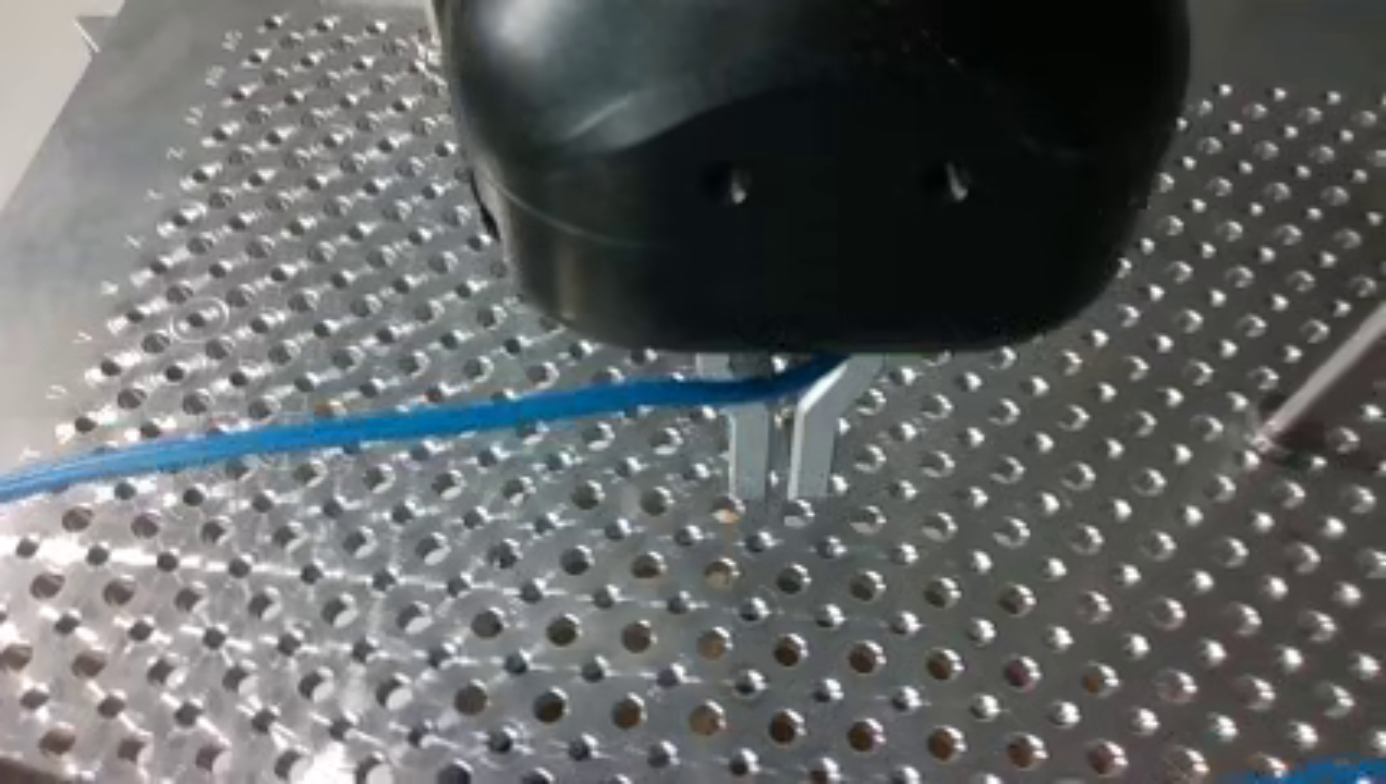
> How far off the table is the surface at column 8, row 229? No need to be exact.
0 millimeters.
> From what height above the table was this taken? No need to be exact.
256 millimeters.
